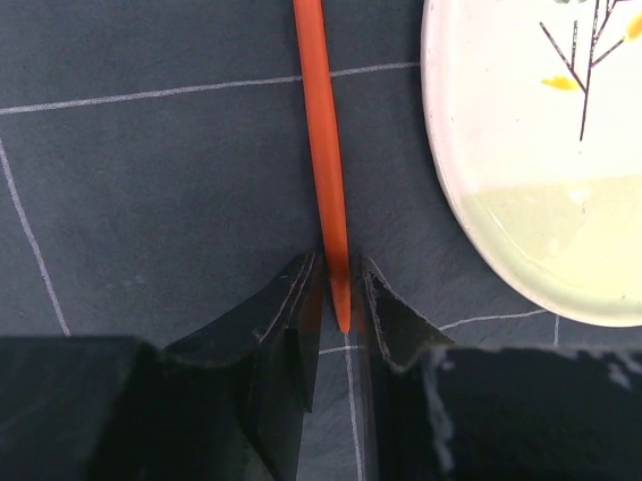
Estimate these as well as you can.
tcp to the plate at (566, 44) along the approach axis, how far 0.050 m in the pointing direction.
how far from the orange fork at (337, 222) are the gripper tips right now Roughly 0.015 m.
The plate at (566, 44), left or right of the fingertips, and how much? Around 0.073 m right.
